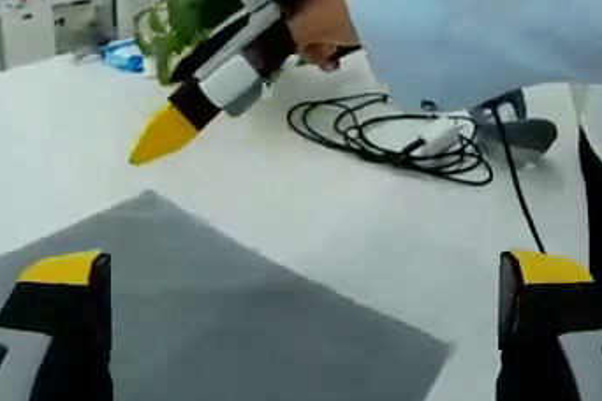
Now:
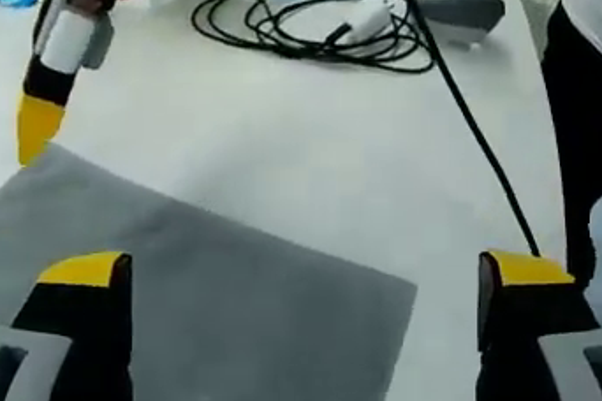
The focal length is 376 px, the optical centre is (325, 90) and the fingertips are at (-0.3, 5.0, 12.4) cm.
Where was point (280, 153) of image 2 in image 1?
[352, 233]
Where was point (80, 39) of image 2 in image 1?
[242, 82]
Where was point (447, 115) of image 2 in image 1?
[499, 219]
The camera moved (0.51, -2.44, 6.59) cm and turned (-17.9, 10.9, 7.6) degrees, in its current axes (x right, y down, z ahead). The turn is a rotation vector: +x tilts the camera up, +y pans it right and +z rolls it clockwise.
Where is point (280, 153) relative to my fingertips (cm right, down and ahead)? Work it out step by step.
Same point in image 1: (352, 233)
Lens distortion: too large to triangulate
Depth ≈ 29.6 cm
Right of the camera ≈ -3.6 cm
Down from the camera ≈ 5.1 cm
From the fingertips = (right, down, depth) - fingertips = (-3.6, 5.1, 29.6) - (-0.3, 5.0, 12.4) = (-3.3, 0.1, 17.2) cm
Between the fingers? no
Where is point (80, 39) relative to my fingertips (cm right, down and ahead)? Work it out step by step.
Same point in image 1: (242, 82)
Lens distortion: too large to triangulate
Depth ≈ 14.8 cm
Right of the camera ≈ -11.5 cm
Down from the camera ≈ -2.4 cm
From the fingertips = (right, down, depth) - fingertips = (-11.5, -2.4, 14.8) - (-0.3, 5.0, 12.4) = (-11.2, -7.4, 2.4) cm
Between the fingers? no
